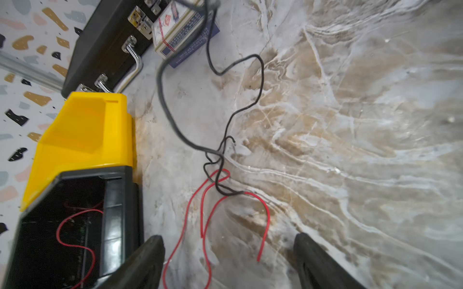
Q: Where does the small box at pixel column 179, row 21 sit laterally compared with the fingertips?
A: Left by 6.2 cm.
Q: Report the distance the yellow bin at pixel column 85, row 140 lies ahead of the fingertips along the gripper's heading.
A: 20.1 cm.
Q: Along the gripper's pointing direction, how far is the fingertip plane from the small box?
A: 18.6 cm.
Q: To aim the TCP right at the small box, is that up or down in the image?
A: Up.
Q: Tell me the sideways distance I'd have to cover to line up with the yellow bin.
A: Left by 25.3 cm.
